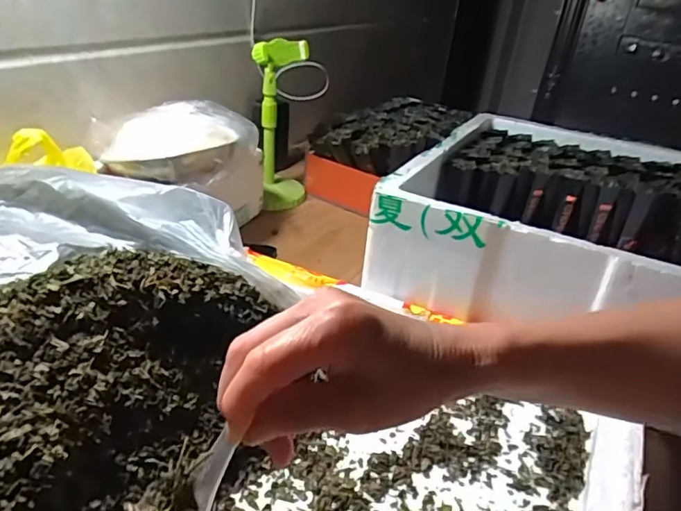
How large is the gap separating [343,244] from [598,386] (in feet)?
1.73

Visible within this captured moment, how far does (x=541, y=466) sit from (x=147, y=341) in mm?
327

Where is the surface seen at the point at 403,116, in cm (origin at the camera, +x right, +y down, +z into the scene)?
(11.8, -25.9, 98.1)

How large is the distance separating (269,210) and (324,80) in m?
0.31

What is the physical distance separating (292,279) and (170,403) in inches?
9.89

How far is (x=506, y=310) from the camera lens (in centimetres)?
53.4

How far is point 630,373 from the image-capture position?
297 millimetres

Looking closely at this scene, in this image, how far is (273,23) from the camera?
116.1cm

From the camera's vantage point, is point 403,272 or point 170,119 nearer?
point 403,272

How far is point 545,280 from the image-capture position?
0.51m

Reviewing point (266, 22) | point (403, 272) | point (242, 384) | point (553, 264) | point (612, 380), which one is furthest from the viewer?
point (266, 22)

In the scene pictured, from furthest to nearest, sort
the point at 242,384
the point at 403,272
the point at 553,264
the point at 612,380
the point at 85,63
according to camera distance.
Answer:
1. the point at 85,63
2. the point at 403,272
3. the point at 553,264
4. the point at 612,380
5. the point at 242,384

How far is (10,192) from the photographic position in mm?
483

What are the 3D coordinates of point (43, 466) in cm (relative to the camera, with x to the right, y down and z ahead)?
(-16.8, 12.0, 29.9)

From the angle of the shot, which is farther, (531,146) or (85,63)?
(531,146)

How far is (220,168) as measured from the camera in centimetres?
67.2

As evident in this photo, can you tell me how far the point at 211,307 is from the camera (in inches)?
16.35

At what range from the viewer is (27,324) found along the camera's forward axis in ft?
1.15

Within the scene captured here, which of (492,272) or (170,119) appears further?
(170,119)

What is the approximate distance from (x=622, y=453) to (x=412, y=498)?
0.550ft

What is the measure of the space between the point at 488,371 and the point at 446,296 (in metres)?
0.29

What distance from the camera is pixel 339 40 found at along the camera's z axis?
50.47 inches

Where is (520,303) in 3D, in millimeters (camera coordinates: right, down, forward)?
(179, 47, 526)
